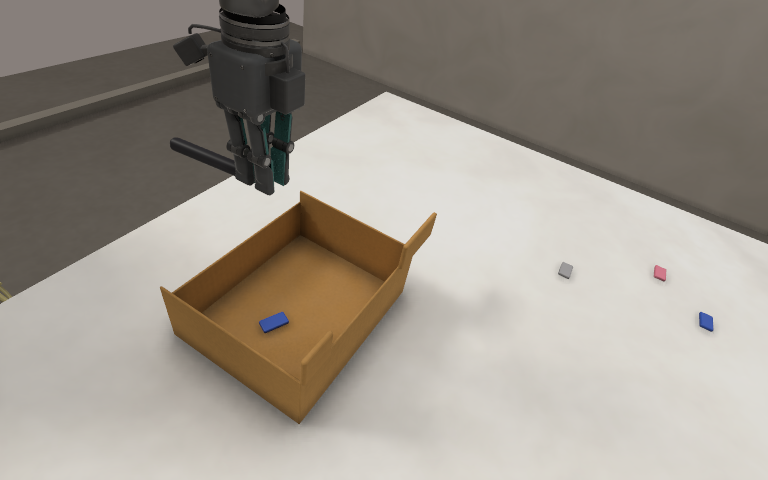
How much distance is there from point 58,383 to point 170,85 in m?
2.687

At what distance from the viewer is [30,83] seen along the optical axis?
2562 millimetres

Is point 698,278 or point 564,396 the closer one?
point 564,396

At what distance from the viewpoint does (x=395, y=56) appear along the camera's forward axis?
323.2 centimetres

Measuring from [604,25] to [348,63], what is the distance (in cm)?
191.1

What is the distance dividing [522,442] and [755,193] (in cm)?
283.3

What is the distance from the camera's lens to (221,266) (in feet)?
2.306

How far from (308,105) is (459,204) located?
7.094 feet

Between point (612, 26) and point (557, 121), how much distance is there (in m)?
0.631

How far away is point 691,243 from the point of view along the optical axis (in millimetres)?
1113

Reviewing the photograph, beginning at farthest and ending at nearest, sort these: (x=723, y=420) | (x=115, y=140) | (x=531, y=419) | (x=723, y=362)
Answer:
1. (x=115, y=140)
2. (x=723, y=362)
3. (x=723, y=420)
4. (x=531, y=419)

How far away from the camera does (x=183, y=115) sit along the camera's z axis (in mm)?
2566

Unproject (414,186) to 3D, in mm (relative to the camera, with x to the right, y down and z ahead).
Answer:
(81, -143, 1106)

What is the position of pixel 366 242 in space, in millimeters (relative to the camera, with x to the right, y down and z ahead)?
(-34, 5, 798)

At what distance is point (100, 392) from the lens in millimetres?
597

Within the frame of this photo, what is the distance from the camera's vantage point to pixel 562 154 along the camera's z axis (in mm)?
2977

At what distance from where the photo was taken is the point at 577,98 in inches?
107.78

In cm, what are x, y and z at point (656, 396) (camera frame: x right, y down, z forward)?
(48.5, 27.9, 73.9)

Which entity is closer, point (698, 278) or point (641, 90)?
point (698, 278)

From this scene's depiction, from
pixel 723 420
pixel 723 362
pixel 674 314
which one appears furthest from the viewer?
pixel 674 314

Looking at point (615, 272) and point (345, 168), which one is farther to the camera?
point (345, 168)

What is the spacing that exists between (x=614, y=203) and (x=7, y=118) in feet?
9.736

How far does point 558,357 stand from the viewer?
0.768m
